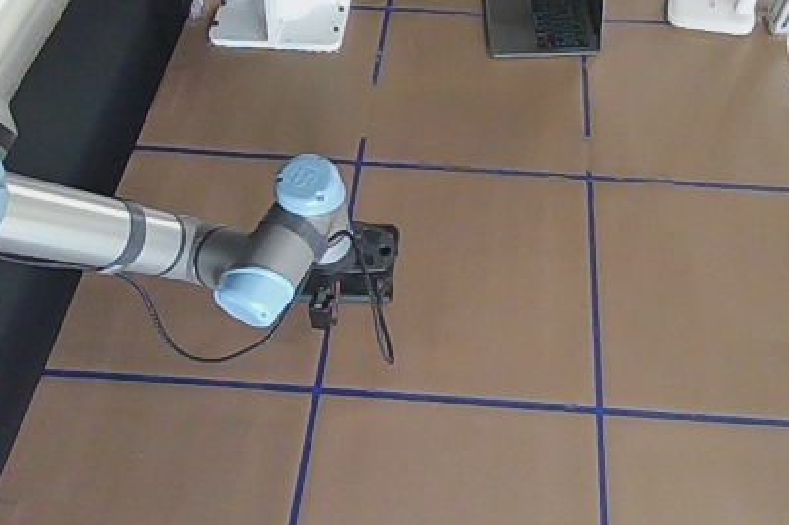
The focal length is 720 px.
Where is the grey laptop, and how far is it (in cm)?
(555, 2), 149.3 cm
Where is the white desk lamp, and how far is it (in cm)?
(690, 8), 145.3 cm
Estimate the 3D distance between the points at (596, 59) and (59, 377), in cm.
105.6
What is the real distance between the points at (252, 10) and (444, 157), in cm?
53.0
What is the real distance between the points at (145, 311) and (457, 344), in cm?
47.8
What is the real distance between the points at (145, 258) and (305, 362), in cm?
34.2
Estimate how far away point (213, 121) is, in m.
1.310
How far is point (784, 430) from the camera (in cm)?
99.4
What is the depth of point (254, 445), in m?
0.981
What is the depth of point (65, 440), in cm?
98.6
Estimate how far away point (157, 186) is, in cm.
122.5
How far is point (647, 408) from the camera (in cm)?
100.9
